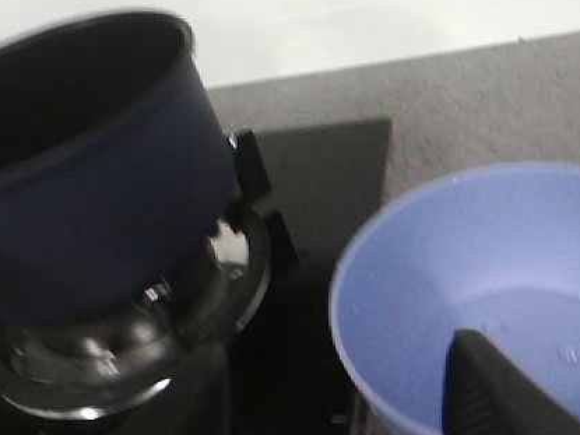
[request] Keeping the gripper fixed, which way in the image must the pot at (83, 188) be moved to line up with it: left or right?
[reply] Right.
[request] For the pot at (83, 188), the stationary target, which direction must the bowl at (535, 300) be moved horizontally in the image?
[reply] Left.
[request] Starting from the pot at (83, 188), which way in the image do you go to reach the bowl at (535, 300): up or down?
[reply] Down.
